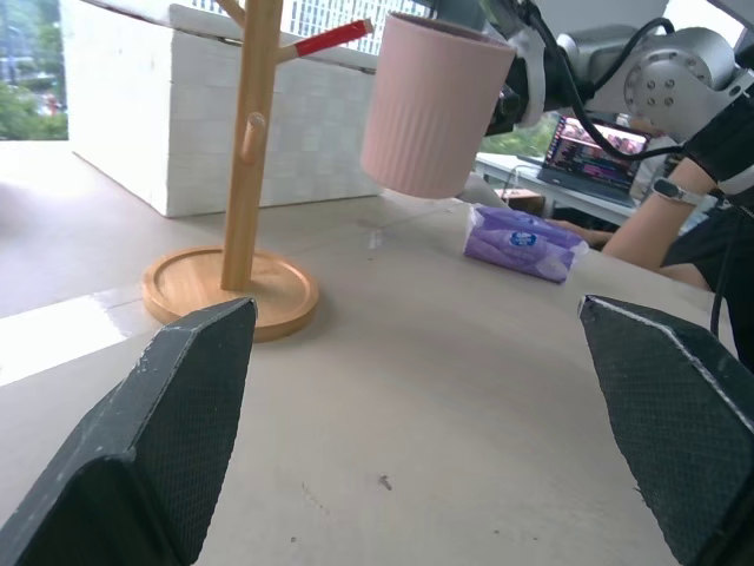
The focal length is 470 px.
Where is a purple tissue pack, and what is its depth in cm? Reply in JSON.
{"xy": [509, 238], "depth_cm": 51.8}
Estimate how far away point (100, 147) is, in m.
0.50
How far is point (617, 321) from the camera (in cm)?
8.8
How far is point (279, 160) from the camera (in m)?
0.51
